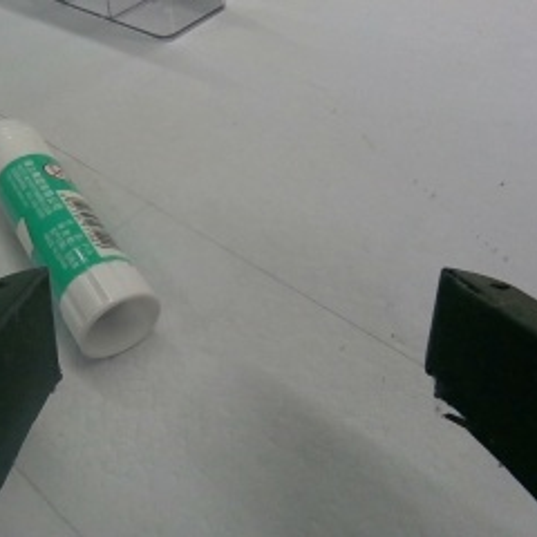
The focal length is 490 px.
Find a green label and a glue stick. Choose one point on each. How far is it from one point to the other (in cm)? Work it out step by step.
Green label: at (68, 242), depth ≈ 14.0 cm
Glue stick: at (106, 296), depth ≈ 12.8 cm
Gap in the image plane ≈ 2.0 cm
Depth gap = 14.0 − 12.8 = 1.2 cm
Distance = √(gap in the image plane² + depth gap²) = √(2.0² + 1.2²) = 2.3 cm
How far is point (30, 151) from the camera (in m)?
0.166
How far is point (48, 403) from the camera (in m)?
0.137
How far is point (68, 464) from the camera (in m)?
0.127
